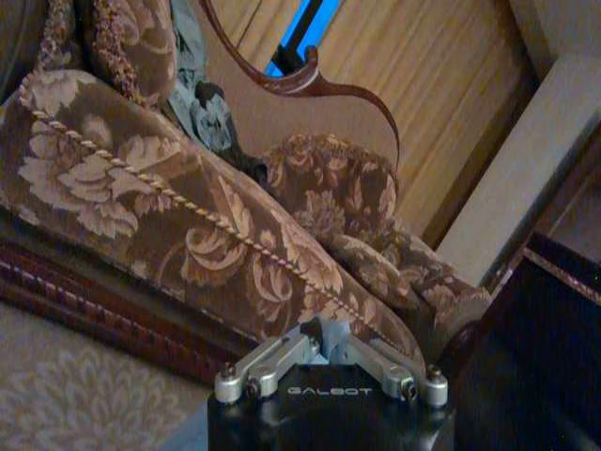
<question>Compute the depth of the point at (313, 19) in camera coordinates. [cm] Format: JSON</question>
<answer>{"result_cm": 211.7}</answer>
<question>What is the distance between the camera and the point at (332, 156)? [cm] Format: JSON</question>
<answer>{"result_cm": 148.4}</answer>
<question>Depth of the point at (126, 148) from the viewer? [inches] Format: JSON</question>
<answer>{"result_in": 22.9}</answer>
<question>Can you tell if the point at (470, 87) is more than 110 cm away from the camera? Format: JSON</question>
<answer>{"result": true}</answer>
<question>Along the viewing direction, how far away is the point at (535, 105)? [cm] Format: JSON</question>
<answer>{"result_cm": 246.5}</answer>
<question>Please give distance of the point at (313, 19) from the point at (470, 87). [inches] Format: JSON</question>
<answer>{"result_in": 61.5}</answer>
